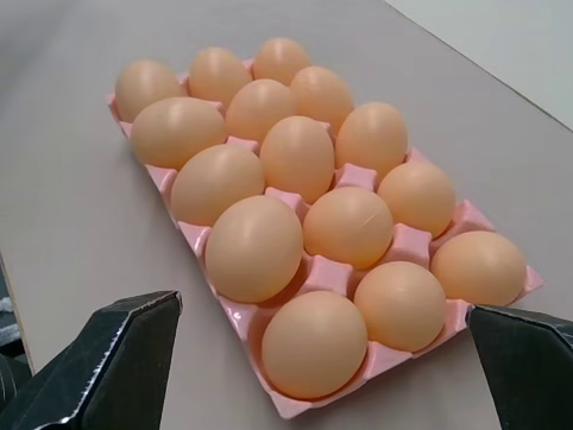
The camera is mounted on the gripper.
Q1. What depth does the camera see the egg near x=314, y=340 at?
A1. Approximately 7 inches.

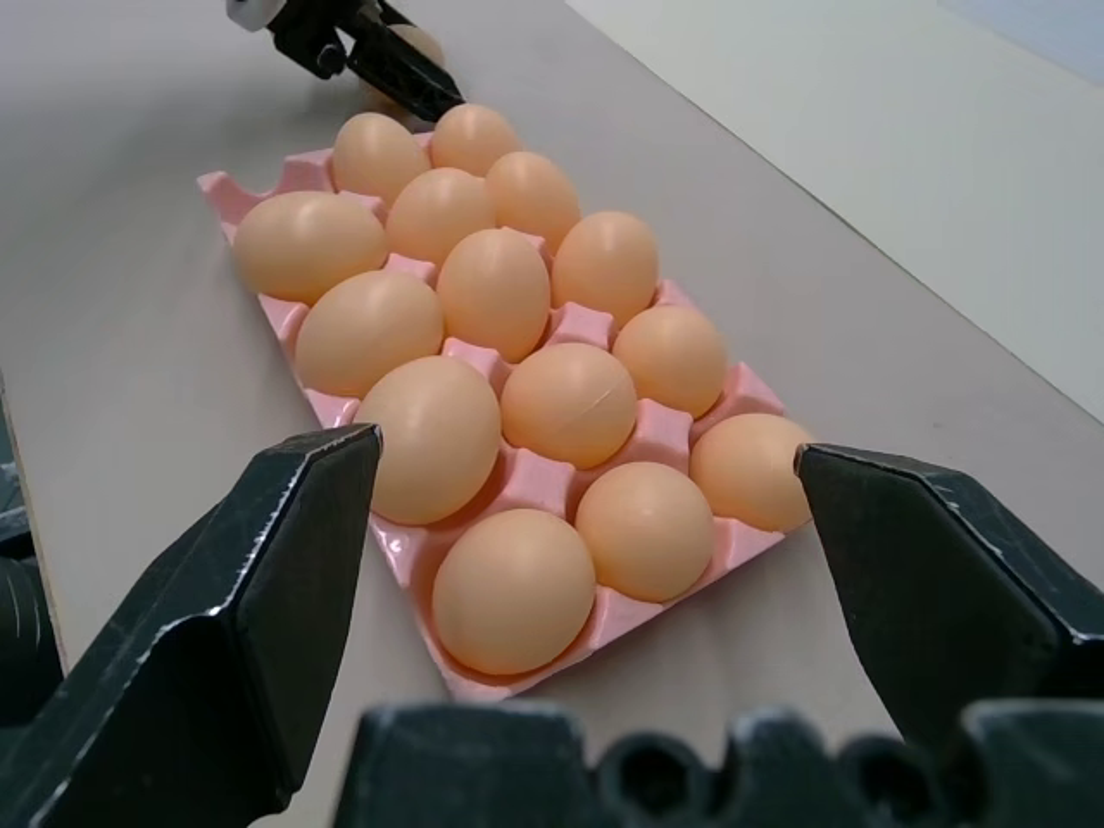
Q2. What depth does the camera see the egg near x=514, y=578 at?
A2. Approximately 7 inches.

